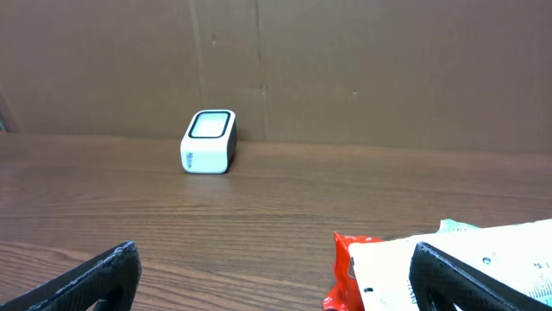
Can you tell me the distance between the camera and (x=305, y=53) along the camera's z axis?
1.845 feet

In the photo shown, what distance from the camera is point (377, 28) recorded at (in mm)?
515

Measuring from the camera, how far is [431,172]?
494 millimetres

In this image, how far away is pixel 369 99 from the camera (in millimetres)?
572

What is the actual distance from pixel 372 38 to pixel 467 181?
0.304 meters

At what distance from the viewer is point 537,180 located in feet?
1.491

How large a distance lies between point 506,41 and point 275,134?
46.0 centimetres

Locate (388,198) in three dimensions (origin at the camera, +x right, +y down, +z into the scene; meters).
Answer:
(0.178, 0.068, 0.433)

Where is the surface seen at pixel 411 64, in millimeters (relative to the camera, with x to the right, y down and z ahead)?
(262, -170, 527)

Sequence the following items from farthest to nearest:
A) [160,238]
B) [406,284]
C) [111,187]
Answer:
[111,187] → [160,238] → [406,284]

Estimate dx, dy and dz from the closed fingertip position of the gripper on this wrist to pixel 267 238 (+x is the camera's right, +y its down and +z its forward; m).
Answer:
(-0.007, 0.075, 0.269)

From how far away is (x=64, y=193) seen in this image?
19.30 inches

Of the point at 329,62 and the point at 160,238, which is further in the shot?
the point at 329,62

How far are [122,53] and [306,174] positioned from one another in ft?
1.704

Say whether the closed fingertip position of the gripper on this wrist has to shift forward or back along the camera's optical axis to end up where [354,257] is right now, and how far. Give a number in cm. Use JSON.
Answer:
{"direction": "forward", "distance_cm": 14.6}

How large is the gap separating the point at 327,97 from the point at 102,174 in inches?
18.93

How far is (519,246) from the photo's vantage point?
21.3 centimetres

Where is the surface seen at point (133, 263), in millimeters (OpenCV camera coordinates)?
(-46, 35, 91)

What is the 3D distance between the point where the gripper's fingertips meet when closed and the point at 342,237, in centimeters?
18.5

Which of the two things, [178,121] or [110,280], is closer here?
[110,280]

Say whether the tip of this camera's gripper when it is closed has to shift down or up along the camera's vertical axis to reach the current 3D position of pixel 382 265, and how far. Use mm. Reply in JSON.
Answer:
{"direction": "down", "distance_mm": 58}

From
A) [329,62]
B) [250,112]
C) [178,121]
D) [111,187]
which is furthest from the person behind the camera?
[178,121]

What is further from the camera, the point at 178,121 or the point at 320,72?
the point at 178,121

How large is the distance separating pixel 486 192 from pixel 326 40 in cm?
37.8

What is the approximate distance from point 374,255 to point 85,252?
349 mm

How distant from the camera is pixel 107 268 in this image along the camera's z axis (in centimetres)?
7.7

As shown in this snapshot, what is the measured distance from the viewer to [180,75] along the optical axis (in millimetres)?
645
